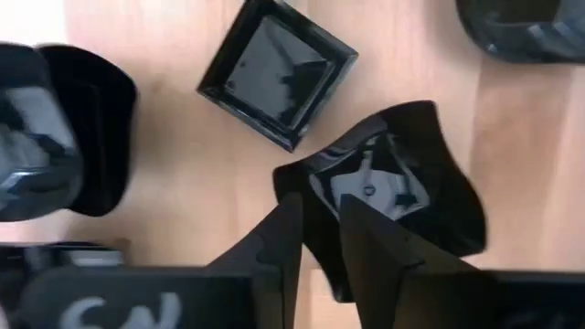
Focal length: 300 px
Question: Would the leaf-like plate at column 402, row 186 mostly fit inside a crop of the image's right half?
Answer: yes

Question: Using clock directions with 12 straight ahead, is the leaf-like plate at column 402, row 186 nearer 3 o'clock or 9 o'clock for someone in front of the camera facing it?
Answer: 9 o'clock

